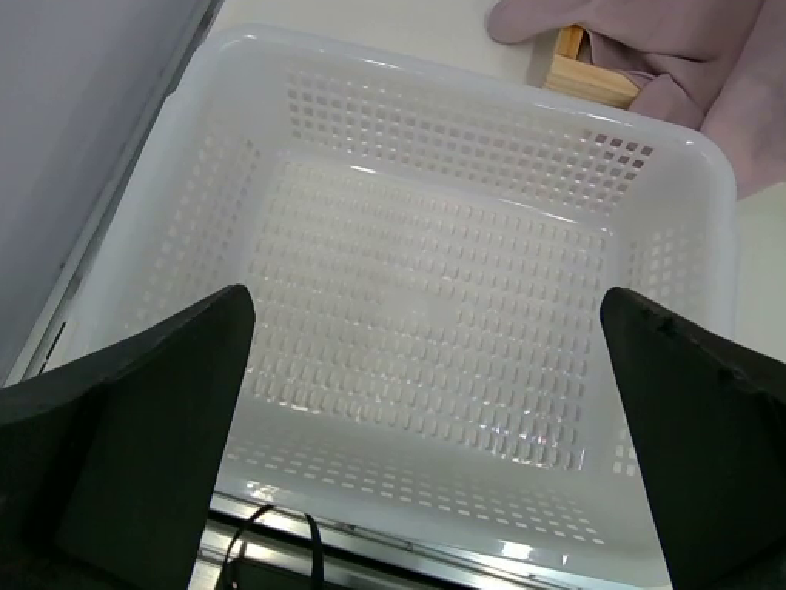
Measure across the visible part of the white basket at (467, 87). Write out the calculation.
Physical size ≈ 26.4 cm
Edges: (348, 527), (459, 73)
Apparent size = √((459 − 348)² + (527 − 73)²) = 467 px
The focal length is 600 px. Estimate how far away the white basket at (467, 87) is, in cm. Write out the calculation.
Depth = focal length × physical size ÷ apparent size = 600 × 26.4 ÷ 467 = 33.9 cm
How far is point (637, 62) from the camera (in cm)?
48.3
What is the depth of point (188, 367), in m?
0.11
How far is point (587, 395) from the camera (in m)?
0.42
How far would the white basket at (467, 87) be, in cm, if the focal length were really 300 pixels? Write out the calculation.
Depth = focal length × physical size ÷ apparent size = 300 × 26.4 ÷ 467 = 17.0 cm
